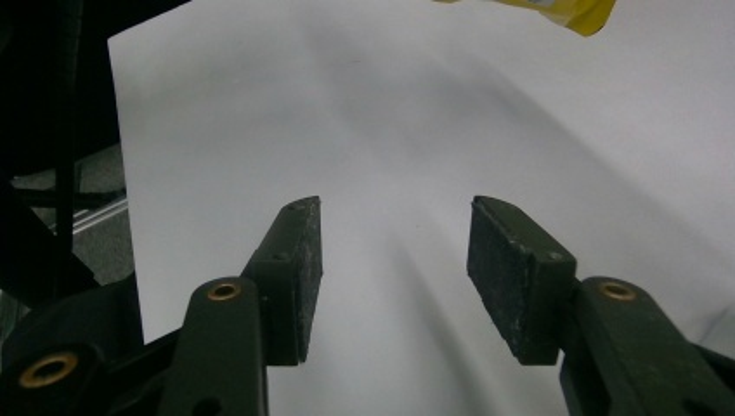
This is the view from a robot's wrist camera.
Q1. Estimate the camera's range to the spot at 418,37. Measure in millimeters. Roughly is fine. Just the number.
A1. 246

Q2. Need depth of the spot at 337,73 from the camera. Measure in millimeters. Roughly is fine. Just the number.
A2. 241

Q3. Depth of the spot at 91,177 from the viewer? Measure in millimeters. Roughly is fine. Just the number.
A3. 1158

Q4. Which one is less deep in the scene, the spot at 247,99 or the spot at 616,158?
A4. spot at 616,158

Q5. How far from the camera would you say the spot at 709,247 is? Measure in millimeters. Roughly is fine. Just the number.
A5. 139

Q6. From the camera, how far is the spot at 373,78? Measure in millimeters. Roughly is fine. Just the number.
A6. 231

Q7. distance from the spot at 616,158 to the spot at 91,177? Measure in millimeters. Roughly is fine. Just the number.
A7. 1385

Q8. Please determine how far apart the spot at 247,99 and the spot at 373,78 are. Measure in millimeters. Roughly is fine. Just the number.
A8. 84

